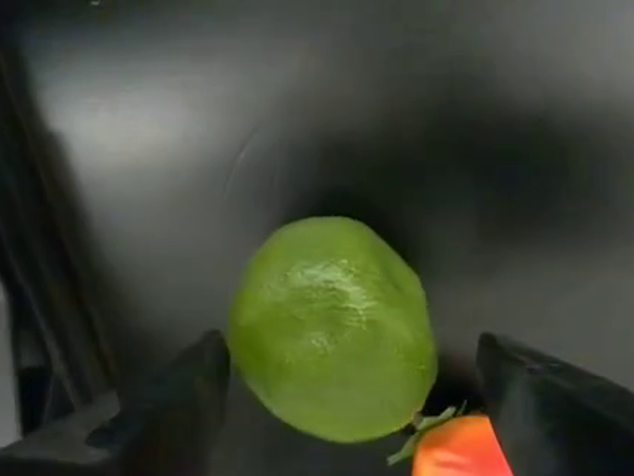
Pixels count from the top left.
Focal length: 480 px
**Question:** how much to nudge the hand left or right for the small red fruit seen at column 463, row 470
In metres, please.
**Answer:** 0.028 to the right

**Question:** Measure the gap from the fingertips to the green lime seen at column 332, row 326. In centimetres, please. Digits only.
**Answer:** 1.6

